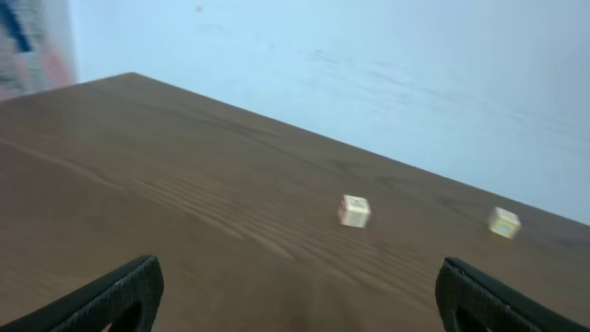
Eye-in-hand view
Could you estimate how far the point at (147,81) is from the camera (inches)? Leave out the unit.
26.5
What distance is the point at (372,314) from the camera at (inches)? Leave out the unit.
11.6
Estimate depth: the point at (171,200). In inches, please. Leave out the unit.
14.4
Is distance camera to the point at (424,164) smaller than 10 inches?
no
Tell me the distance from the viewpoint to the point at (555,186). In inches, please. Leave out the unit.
22.5
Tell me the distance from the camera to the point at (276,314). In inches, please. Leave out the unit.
10.7
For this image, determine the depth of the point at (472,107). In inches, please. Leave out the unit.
22.1
